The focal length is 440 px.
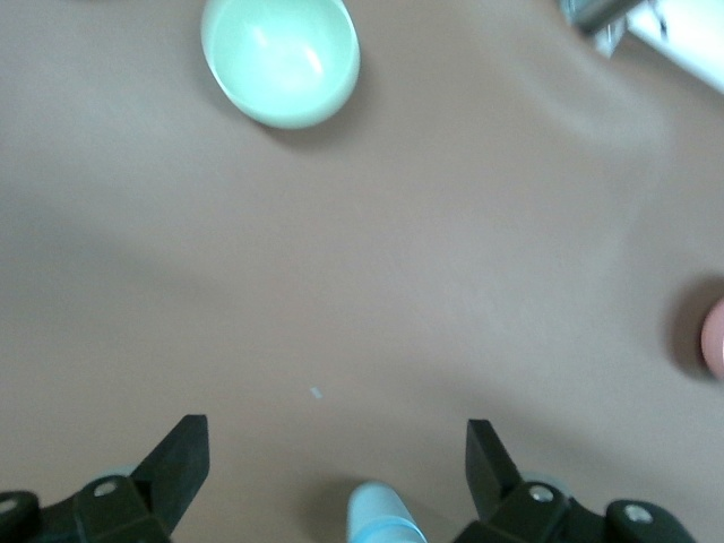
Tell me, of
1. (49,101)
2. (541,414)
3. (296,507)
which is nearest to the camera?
(49,101)

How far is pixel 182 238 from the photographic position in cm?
44.4

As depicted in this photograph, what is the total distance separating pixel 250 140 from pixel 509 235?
0.297 metres

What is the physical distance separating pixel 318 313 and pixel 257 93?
229 mm

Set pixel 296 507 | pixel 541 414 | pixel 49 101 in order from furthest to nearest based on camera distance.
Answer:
pixel 541 414 > pixel 296 507 > pixel 49 101

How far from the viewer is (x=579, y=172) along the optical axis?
497 millimetres

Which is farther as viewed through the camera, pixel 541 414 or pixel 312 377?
pixel 541 414

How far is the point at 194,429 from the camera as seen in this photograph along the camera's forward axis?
5.48 inches

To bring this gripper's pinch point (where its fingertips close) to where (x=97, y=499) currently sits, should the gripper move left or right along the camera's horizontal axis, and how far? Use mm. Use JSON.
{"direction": "left", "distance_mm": 52}

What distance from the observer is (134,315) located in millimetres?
443

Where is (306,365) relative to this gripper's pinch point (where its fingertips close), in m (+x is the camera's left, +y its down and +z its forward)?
(0.054, 0.034, 0.307)

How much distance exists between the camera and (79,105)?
16.59 inches

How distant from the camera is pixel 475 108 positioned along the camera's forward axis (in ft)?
1.558

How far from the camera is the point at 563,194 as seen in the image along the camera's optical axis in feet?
1.630

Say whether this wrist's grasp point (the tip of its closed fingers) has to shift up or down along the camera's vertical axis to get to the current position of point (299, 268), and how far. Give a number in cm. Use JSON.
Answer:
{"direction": "up", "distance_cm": 7.0}

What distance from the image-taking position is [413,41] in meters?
0.459

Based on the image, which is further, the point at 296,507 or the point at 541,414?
the point at 541,414

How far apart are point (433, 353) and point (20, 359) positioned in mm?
423

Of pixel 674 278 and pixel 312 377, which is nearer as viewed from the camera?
pixel 312 377

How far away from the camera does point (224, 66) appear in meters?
0.404

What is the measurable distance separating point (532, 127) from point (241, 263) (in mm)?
350

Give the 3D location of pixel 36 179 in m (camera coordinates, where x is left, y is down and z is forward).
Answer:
(0.319, -0.094, 0.421)

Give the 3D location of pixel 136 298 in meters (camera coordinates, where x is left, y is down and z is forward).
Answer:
(0.233, 0.022, 0.442)

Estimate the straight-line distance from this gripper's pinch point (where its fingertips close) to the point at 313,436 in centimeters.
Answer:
33.6

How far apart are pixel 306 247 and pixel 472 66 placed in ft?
0.869

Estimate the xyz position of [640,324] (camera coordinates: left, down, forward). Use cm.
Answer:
(-33.1, 5.7, 52.3)

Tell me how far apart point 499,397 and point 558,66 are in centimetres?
37.9
